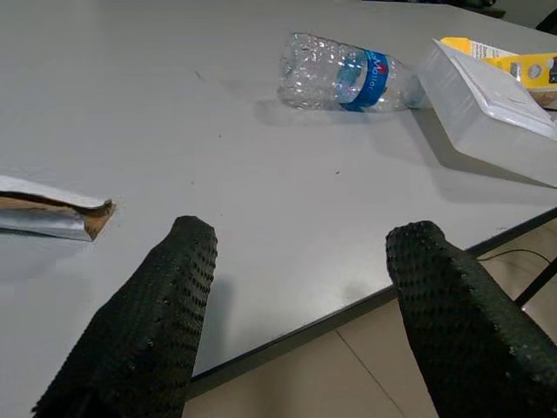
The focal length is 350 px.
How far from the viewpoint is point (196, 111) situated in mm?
282

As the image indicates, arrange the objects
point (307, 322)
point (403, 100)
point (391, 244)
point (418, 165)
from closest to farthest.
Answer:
point (391, 244) → point (307, 322) → point (418, 165) → point (403, 100)

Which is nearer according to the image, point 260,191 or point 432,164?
point 260,191

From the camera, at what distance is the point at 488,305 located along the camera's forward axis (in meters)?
0.064

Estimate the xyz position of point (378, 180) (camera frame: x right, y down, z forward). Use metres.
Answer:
(0.068, -0.016, 0.242)

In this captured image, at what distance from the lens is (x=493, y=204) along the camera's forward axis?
24.0 cm

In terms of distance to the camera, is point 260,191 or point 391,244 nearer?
point 391,244

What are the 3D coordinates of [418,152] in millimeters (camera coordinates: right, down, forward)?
(112, -41, 282)

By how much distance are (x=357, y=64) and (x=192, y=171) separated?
0.577 ft

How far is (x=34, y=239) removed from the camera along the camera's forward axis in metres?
0.159

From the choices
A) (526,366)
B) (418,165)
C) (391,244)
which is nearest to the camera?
(526,366)

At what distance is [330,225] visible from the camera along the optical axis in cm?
19.8

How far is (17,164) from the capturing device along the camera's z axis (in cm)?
20.0

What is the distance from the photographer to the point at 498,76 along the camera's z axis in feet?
1.034

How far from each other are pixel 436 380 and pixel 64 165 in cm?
21.3

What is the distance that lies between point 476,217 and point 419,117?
14.3 cm

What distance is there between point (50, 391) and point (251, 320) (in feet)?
0.316

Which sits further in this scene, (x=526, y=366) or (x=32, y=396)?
(x=32, y=396)

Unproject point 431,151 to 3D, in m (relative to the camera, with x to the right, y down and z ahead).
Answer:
(0.124, -0.043, 0.286)

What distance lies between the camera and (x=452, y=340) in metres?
0.071

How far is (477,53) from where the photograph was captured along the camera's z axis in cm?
42.3

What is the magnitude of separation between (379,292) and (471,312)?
10.4 centimetres

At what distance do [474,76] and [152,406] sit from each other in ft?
1.065
